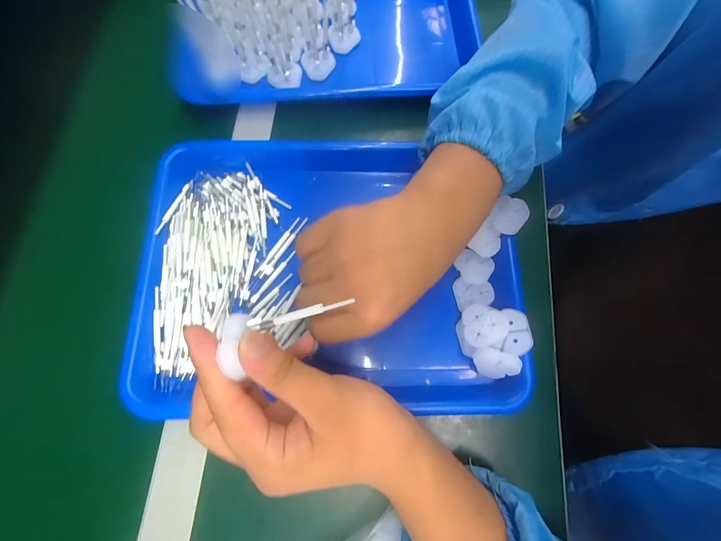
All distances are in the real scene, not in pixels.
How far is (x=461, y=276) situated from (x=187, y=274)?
24.4cm

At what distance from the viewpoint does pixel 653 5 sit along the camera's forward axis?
20.5 centimetres

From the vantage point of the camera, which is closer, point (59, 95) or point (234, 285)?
point (234, 285)

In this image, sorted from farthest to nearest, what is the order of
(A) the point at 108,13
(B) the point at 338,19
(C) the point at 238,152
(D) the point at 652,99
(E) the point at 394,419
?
(A) the point at 108,13
(B) the point at 338,19
(C) the point at 238,152
(D) the point at 652,99
(E) the point at 394,419

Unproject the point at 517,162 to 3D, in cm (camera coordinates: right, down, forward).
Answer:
(11.5, -7.9, 22.5)

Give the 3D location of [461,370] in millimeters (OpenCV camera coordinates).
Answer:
(92, 91, 280)

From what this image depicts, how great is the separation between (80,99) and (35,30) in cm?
13.0

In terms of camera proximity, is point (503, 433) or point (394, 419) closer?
point (394, 419)

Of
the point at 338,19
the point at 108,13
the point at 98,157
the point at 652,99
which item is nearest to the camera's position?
the point at 652,99

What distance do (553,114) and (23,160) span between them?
3.310 feet

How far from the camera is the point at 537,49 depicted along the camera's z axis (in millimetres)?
216

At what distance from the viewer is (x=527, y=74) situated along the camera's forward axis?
0.225m

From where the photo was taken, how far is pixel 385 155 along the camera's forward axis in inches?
12.22

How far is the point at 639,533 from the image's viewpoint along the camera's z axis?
21.8cm

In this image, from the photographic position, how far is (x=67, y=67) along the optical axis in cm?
64.6

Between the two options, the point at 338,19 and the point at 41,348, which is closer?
the point at 338,19

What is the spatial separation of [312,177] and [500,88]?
18.3 cm

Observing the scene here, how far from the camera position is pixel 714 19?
0.627ft

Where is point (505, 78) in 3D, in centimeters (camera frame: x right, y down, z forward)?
(10.9, -14.4, 23.0)

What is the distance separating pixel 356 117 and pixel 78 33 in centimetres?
68.4

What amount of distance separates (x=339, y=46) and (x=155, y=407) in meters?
0.408

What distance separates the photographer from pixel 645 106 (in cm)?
24.1

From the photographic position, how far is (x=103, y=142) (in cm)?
77.3
